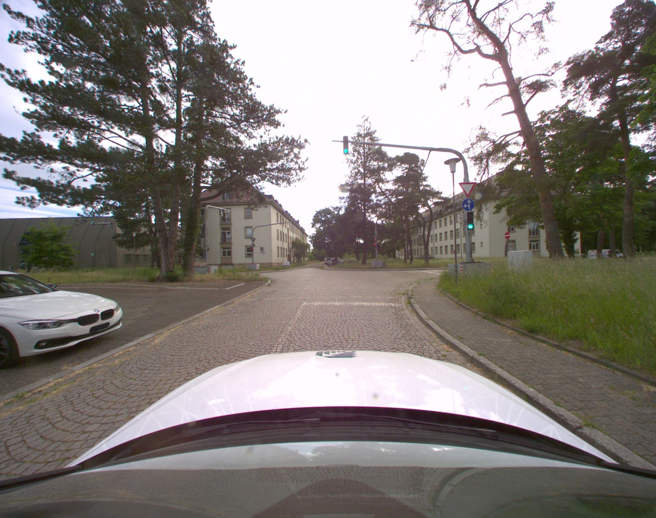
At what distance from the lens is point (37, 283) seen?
5.06m

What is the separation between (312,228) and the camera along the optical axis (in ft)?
184

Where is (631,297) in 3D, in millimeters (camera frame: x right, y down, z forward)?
(4601, 605, 3784)

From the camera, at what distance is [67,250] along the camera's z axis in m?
33.4

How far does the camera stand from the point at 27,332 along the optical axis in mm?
3752

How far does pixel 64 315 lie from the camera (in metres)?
4.11

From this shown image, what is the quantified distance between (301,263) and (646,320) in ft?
187

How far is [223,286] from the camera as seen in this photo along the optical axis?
14.1 metres

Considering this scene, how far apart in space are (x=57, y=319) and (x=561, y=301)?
344 inches

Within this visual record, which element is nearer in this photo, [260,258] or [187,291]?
[187,291]

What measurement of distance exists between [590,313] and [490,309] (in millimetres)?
1780

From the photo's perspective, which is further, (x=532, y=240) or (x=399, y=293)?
(x=532, y=240)

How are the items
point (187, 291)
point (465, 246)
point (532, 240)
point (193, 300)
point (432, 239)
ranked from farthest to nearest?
point (432, 239) → point (465, 246) → point (532, 240) → point (187, 291) → point (193, 300)

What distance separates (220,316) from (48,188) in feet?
37.3

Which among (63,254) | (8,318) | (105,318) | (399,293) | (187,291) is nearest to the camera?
(8,318)

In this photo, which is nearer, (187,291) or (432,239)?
(187,291)

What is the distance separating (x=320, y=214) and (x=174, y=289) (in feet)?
144

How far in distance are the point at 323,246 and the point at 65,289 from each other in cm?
4833

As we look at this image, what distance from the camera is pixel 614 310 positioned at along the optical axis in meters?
3.66

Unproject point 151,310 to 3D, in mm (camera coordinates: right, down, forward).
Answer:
(-5494, 1601, 7463)

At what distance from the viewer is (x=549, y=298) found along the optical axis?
485cm

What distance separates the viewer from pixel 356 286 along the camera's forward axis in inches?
523

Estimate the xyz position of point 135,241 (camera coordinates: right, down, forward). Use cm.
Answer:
(-2894, -231, 3595)
